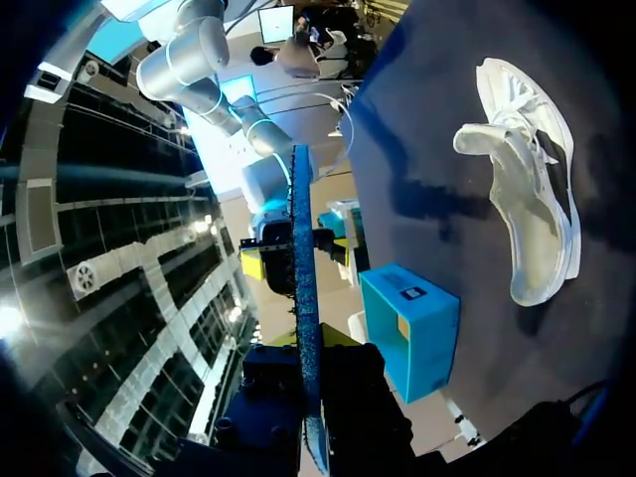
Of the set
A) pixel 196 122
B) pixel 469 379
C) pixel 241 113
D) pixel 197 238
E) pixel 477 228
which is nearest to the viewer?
pixel 477 228

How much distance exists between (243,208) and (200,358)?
411.5 cm

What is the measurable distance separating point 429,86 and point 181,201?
5.922 metres

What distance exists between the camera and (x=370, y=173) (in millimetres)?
745

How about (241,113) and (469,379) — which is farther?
(241,113)

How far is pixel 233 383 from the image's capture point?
476.4 centimetres

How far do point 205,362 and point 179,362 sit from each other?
916mm

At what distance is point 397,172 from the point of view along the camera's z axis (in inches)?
21.36

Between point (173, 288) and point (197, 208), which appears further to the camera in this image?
point (197, 208)

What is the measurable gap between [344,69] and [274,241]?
7.038 ft

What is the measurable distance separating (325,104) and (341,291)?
2.325 meters

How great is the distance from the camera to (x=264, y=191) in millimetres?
412

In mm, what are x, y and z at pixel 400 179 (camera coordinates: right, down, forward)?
(237, -179, 535)

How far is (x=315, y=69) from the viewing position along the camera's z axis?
1425 millimetres

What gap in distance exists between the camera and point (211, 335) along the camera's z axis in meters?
4.729

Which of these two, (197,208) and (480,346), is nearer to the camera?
(480,346)

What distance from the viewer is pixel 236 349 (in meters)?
5.584

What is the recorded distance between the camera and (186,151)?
5.104 m

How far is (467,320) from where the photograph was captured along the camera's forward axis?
1.147 feet

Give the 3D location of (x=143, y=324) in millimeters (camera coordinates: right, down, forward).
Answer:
(-3254, 1527, 2748)

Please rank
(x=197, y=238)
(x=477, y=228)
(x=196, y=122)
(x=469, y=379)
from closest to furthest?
(x=477, y=228)
(x=469, y=379)
(x=196, y=122)
(x=197, y=238)

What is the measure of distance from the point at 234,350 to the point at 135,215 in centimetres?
466.7

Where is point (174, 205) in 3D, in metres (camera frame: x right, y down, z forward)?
(-3.624, -0.981, 4.442)
